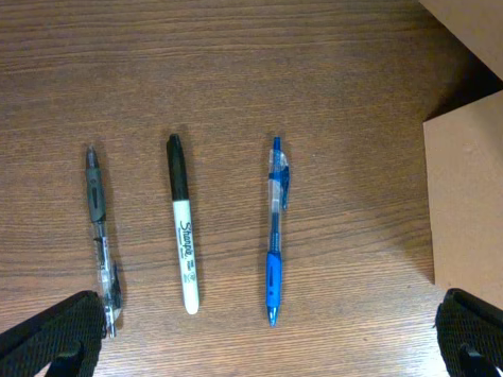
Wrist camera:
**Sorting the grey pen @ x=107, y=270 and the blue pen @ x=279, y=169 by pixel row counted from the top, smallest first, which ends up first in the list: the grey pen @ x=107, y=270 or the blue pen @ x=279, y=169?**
the blue pen

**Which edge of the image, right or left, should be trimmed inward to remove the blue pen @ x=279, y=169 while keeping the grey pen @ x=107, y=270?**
right

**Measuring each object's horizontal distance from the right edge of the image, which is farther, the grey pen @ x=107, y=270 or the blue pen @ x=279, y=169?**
the grey pen

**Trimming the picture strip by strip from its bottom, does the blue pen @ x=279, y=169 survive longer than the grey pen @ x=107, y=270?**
yes

